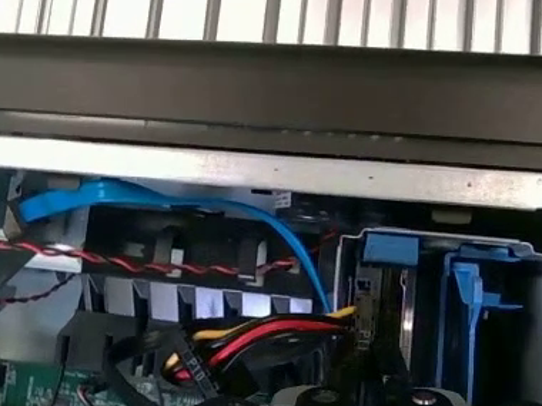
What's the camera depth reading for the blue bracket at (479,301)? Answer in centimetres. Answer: ~17.3 cm
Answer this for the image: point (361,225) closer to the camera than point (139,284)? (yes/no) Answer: yes
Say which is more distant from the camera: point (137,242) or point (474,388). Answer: point (137,242)
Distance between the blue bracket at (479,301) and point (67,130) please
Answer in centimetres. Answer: ~14.2 cm
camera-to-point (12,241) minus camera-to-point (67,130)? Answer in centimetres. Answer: ~3.4 cm
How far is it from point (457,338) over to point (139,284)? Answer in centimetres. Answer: ~13.6 cm
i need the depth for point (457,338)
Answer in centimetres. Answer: ~19.8 cm
